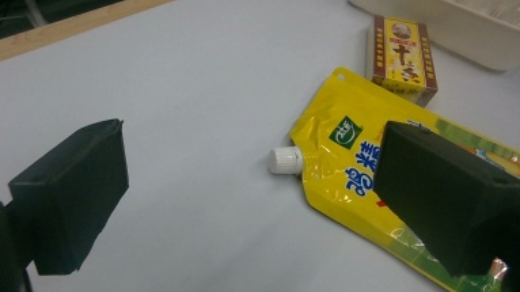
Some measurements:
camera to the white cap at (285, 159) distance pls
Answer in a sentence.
The camera sees the white cap at (285, 159) at a depth of 0.217 m.

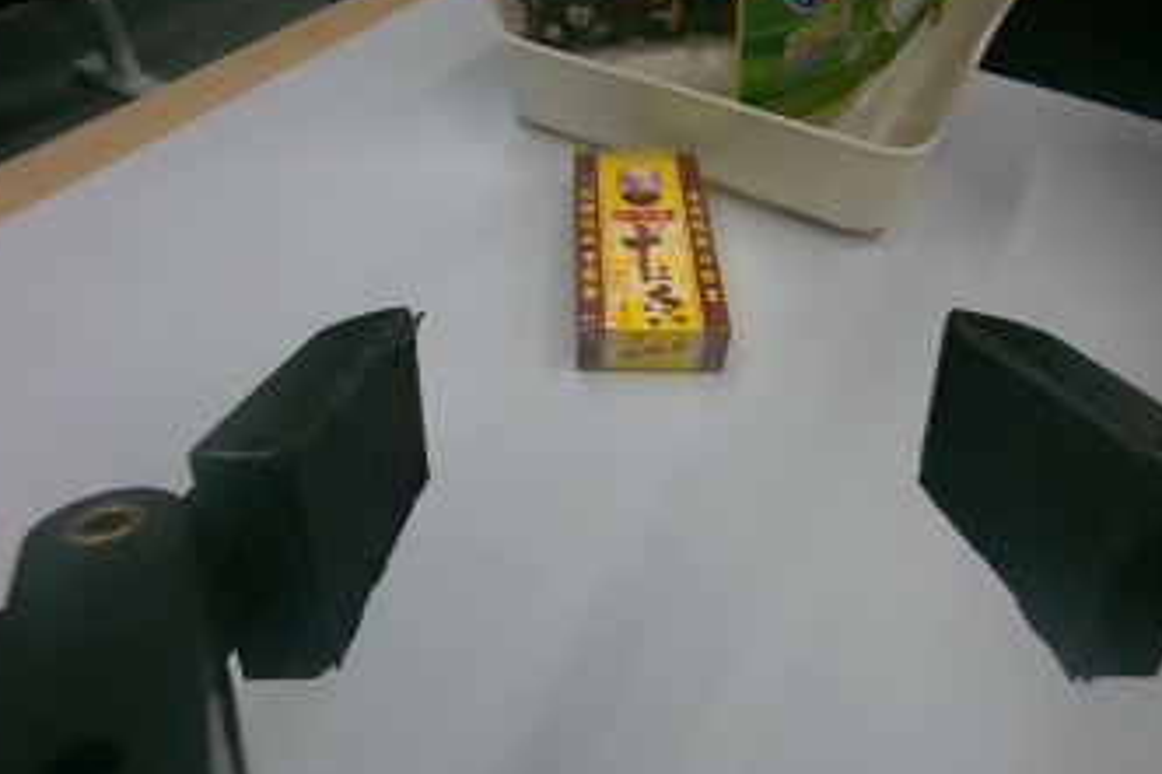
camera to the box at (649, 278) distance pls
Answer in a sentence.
The camera sees the box at (649, 278) at a depth of 0.303 m.

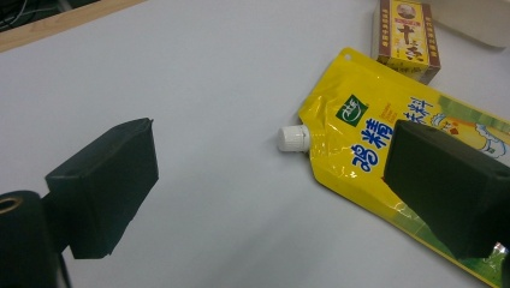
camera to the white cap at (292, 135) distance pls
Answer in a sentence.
The camera sees the white cap at (292, 135) at a depth of 0.198 m.

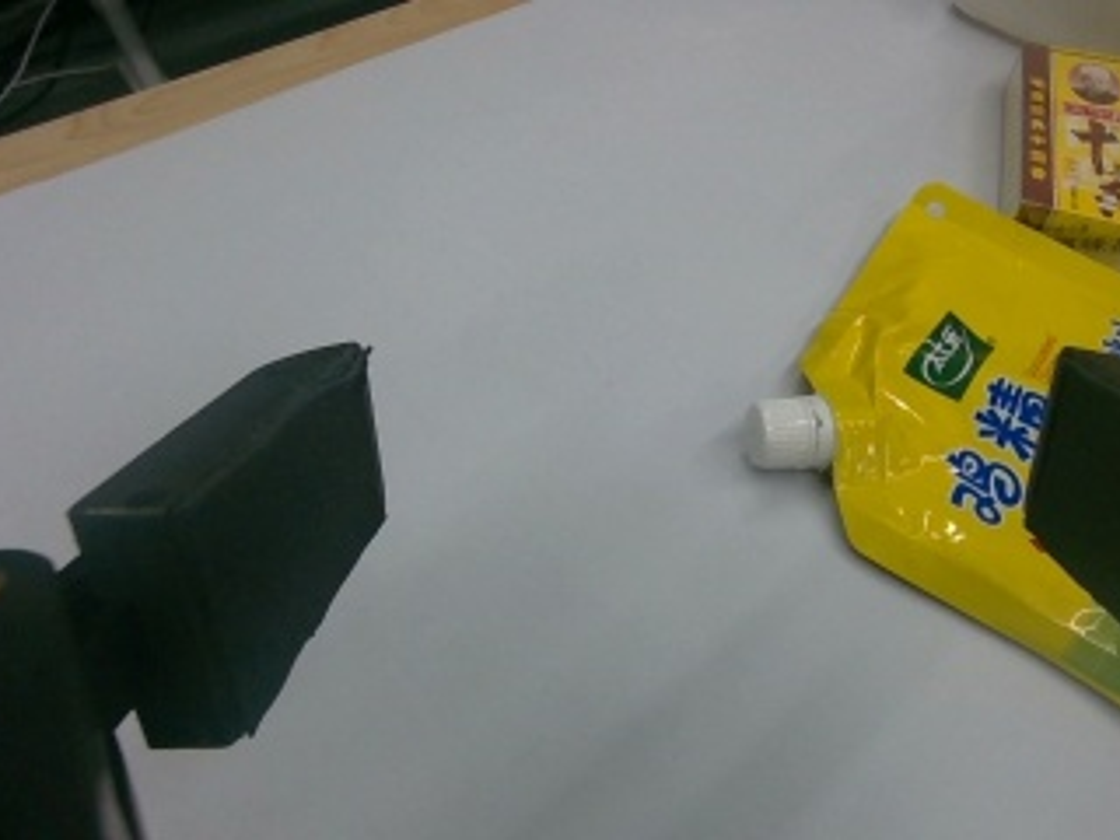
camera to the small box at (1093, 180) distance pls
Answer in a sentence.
The camera sees the small box at (1093, 180) at a depth of 0.279 m.

